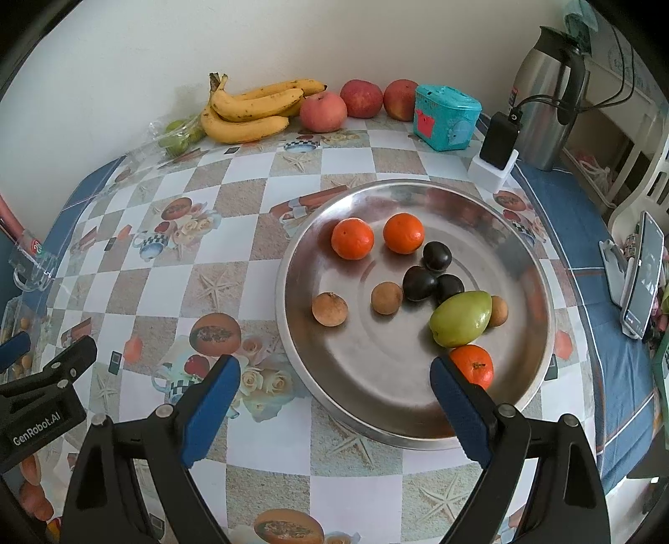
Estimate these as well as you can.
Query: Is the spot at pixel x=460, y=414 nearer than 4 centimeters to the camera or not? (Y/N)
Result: N
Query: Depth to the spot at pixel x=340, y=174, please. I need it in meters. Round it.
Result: 0.29 meters
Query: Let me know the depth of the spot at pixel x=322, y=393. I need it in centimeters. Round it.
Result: 15 centimeters
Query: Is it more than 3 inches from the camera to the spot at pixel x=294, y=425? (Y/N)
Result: Y
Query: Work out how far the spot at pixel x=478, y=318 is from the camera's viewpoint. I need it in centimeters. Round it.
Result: 16 centimeters
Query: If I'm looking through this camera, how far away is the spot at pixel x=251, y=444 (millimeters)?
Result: 161 millimeters
